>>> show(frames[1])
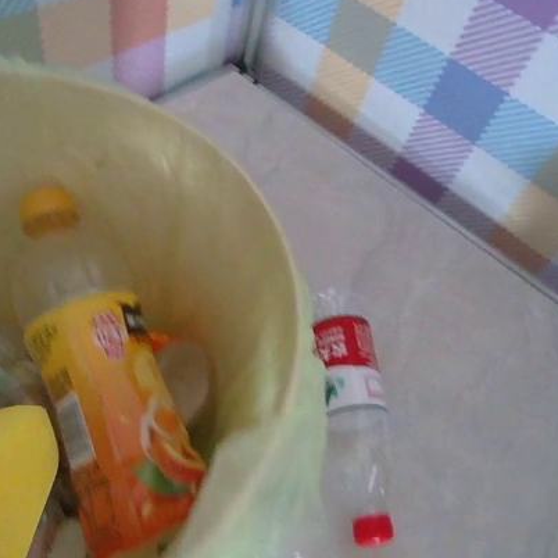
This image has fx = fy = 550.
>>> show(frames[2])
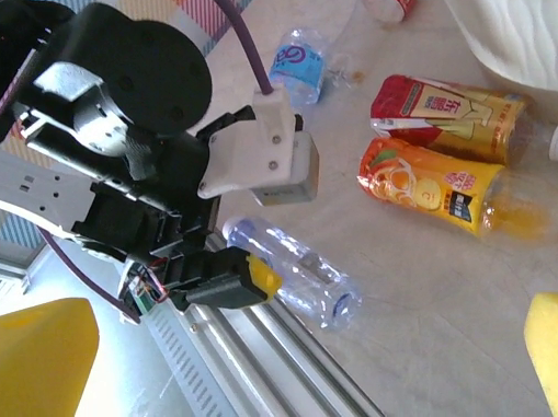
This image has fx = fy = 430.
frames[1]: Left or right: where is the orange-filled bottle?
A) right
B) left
B
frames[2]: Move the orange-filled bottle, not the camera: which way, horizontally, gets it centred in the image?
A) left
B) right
A
